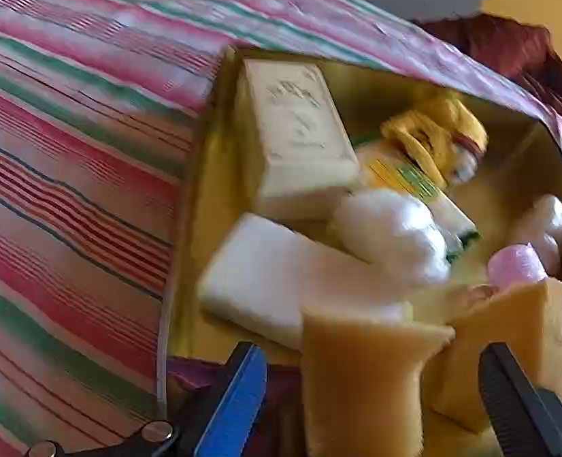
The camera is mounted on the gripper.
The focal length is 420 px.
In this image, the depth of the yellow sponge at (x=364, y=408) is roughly 5.1 in.
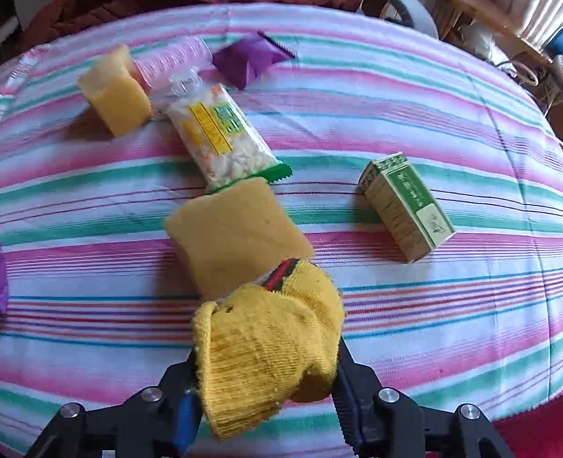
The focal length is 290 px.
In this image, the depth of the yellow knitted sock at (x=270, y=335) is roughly 3.2 in.
